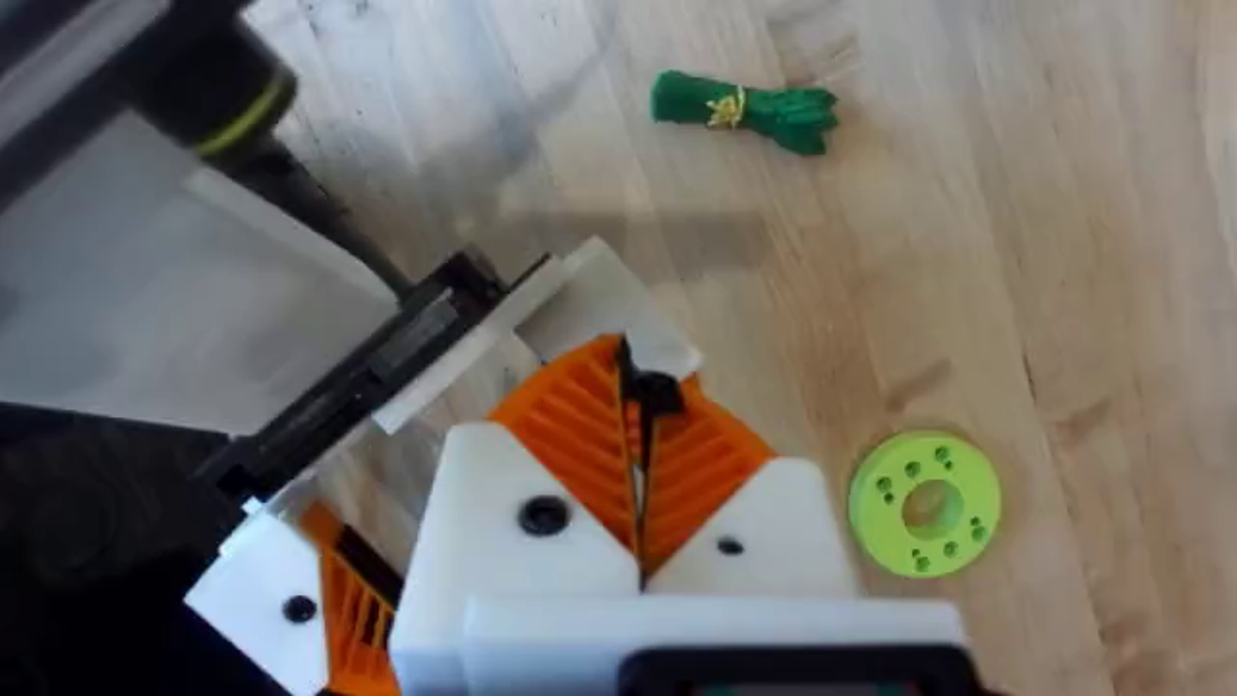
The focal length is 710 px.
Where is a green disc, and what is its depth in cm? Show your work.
Position in the image: (924, 486)
Edges: (849, 504), (1000, 504)
Span in the image = 1000 − 849 = 151 px
Physical span ≈ 8.9 cm
Distance = focal length × physical span / span in the image = 710 × 8.9 / 151 = 41.8 cm
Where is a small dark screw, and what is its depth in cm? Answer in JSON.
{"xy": [544, 513], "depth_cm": 12.4}
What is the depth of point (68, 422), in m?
1.168
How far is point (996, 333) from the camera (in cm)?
42.2
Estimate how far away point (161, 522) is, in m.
1.204
